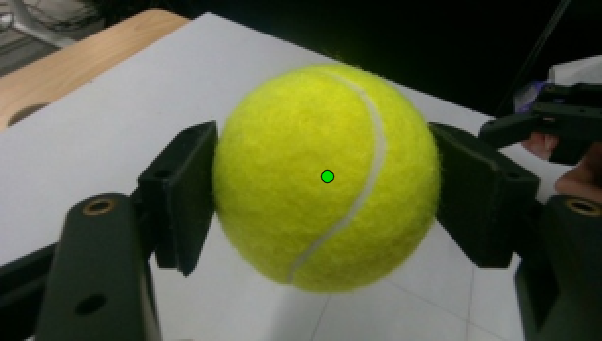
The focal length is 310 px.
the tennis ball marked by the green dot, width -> Approximately 6.5 centimetres
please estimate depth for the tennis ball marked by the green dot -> Approximately 7.4 centimetres
